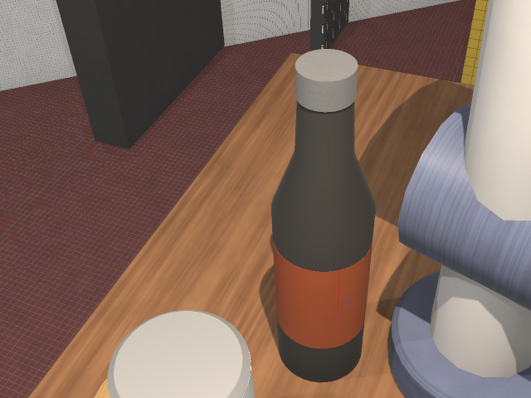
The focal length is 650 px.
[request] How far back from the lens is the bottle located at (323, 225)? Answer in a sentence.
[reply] It's roughly 34.7 centimeters from the lens.
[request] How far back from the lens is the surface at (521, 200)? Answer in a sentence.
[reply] It's roughly 30.3 centimeters from the lens.
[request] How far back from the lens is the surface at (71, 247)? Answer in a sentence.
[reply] It's roughly 183.5 centimeters from the lens.
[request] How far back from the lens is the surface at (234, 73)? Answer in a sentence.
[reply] It's roughly 248.1 centimeters from the lens.
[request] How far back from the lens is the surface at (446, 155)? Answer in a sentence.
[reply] It's roughly 33.5 centimeters from the lens.
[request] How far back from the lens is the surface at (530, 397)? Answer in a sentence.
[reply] It's roughly 39.2 centimeters from the lens.
